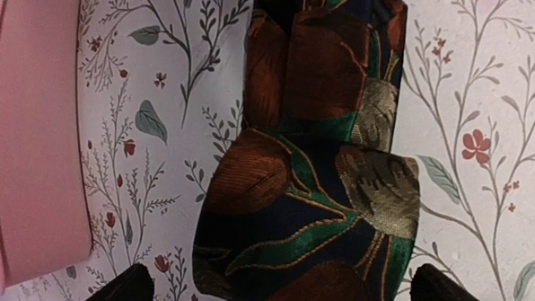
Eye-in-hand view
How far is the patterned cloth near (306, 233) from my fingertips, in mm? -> 27 mm, roughly.
